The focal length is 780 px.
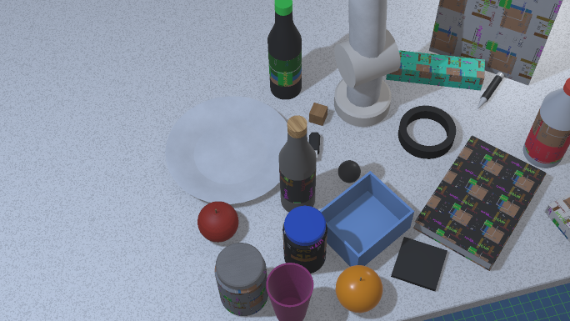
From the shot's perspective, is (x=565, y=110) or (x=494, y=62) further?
(x=494, y=62)

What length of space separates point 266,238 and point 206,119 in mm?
267

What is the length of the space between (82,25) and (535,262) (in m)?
0.981

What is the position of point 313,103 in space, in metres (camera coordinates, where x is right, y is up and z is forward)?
(0.053, 0.104, 1.431)

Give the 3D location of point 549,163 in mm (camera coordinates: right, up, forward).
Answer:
(463, -6, 1367)

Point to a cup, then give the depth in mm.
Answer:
(290, 291), 1239 mm

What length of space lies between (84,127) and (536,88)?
85.1cm

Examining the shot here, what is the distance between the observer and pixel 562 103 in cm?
125.3

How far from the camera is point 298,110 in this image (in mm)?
1457

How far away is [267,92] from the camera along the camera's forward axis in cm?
148.0

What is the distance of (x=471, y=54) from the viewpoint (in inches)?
58.28

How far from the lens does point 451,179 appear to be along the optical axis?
1342mm

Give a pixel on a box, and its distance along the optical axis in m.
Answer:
(501, 8), 1.357 m

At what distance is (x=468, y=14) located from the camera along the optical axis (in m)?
1.403

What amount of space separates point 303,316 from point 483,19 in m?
0.619

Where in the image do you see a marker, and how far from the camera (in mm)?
(491, 89), 1456 mm

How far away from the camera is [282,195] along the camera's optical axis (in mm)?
1315

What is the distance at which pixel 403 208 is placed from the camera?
1287 millimetres
